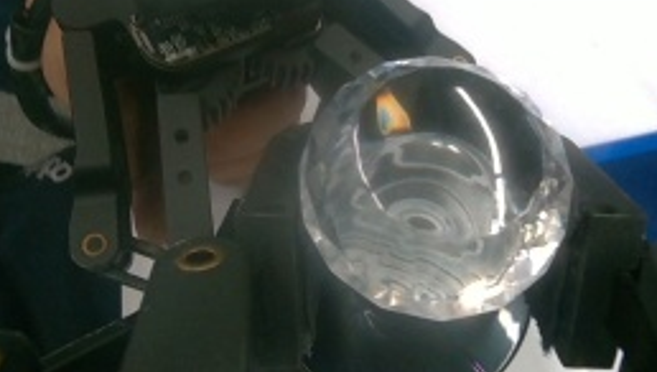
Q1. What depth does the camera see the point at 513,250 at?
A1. 7.7 cm

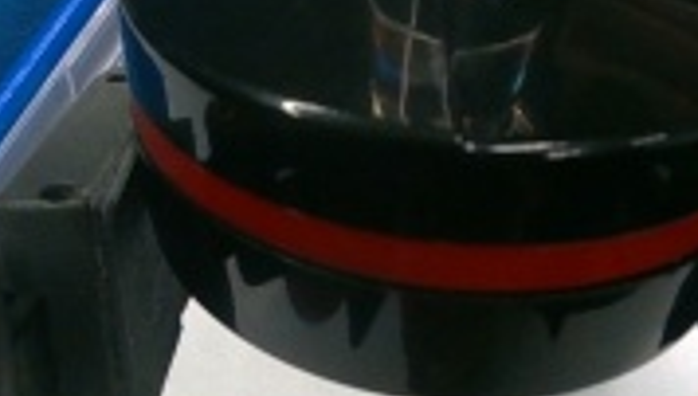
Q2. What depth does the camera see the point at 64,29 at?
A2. 16.8 cm

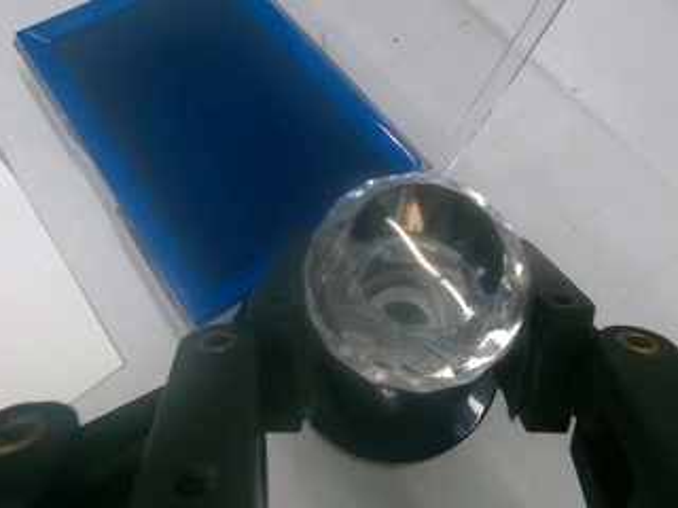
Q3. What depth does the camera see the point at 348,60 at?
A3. 18.2 cm

